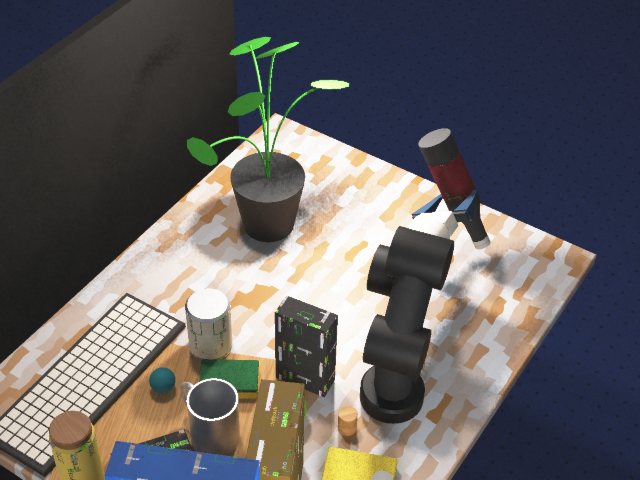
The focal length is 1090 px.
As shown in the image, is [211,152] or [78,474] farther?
[211,152]

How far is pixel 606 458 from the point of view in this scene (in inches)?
102.33

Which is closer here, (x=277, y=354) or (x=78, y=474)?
(x=78, y=474)

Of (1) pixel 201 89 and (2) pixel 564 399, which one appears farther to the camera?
(2) pixel 564 399

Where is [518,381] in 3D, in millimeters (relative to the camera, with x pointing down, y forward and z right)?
(356, 2753, 499)

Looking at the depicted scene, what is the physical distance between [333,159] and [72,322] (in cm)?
63.3

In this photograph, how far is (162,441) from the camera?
1.718 meters

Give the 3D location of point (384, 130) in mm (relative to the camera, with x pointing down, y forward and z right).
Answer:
(-342, 3423, 202)

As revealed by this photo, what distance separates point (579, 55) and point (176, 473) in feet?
9.009

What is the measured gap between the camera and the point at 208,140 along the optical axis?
2.342m

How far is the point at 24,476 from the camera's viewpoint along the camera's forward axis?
5.581ft

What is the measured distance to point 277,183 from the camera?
6.502 ft

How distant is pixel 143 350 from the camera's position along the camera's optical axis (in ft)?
6.047

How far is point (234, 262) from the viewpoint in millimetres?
2012

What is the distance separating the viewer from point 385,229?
207.9 cm

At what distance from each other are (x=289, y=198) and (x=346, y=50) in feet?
6.065

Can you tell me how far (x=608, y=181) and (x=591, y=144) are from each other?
170 mm
